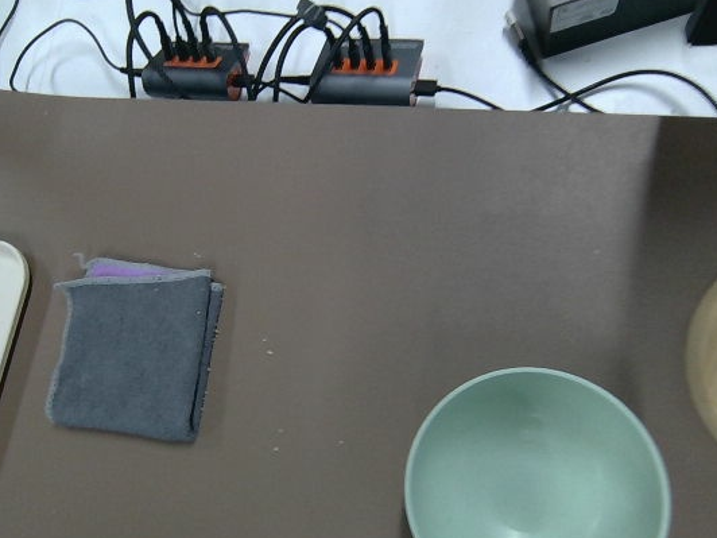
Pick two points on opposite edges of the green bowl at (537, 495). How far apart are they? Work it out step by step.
True size ≈ 13.3 cm
Edges: (406, 498), (669, 498)
Apparent size = 669 - 406 = 263 px
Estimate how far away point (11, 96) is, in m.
0.55
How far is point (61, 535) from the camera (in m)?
0.46
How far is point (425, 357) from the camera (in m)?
0.41
